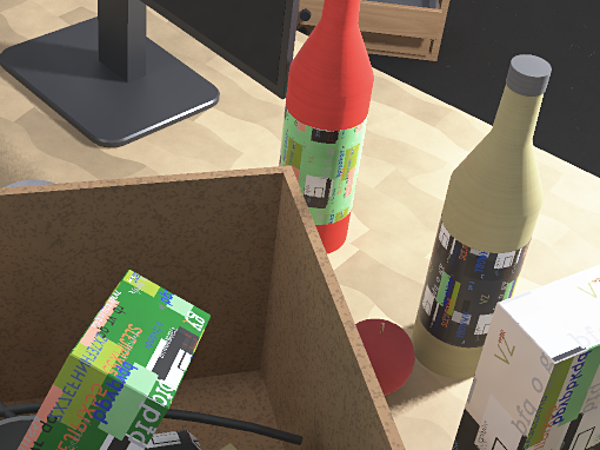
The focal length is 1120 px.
Checking the box at (115, 385) against pixel (597, 246), the one with less depth is the box at (115, 385).
Checking pixel (111, 50) against pixel (593, 401), the one with less depth is pixel (593, 401).
Checking pixel (413, 110) against pixel (21, 235), the one with less depth is pixel (21, 235).
Checking pixel (174, 427) against pixel (571, 55), the one with less depth is pixel (174, 427).
